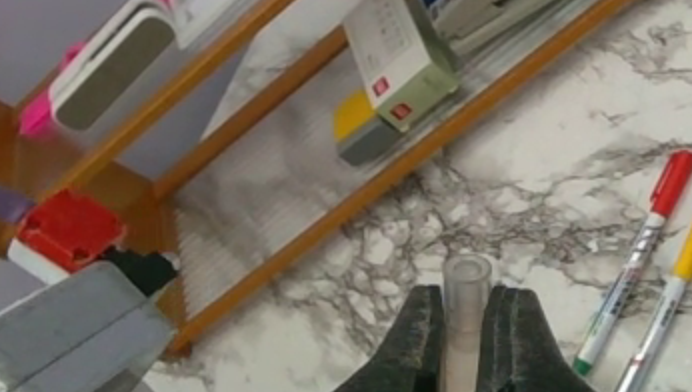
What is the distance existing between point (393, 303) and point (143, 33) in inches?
9.65

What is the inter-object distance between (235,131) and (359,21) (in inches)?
6.69

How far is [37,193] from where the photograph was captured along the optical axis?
2.167 feet

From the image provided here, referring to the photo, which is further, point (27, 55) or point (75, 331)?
point (27, 55)

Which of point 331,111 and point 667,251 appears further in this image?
point 331,111

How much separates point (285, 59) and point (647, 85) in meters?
0.391

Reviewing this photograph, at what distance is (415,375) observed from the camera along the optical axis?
101 millimetres

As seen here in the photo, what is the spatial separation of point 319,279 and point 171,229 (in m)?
0.198

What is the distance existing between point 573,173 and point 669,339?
133 mm

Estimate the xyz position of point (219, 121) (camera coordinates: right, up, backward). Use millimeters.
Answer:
(-113, 70, -849)

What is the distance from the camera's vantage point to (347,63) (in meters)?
0.743

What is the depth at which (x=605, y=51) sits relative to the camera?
55.9 centimetres

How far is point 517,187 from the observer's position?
1.838ft

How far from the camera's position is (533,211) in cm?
54.3

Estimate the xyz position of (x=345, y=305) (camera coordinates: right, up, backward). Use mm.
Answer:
(2, -77, -624)

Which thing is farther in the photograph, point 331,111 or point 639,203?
point 331,111

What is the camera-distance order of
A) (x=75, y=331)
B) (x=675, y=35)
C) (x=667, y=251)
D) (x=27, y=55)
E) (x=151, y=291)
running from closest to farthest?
(x=75, y=331), (x=151, y=291), (x=667, y=251), (x=675, y=35), (x=27, y=55)

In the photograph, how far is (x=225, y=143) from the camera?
31.13 inches

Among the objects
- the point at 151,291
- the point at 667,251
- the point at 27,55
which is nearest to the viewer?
the point at 151,291

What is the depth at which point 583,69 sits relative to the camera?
1.859 ft

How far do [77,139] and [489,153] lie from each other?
0.296m

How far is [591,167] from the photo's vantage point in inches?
20.69

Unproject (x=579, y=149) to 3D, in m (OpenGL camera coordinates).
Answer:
(0.149, 0.030, -0.539)
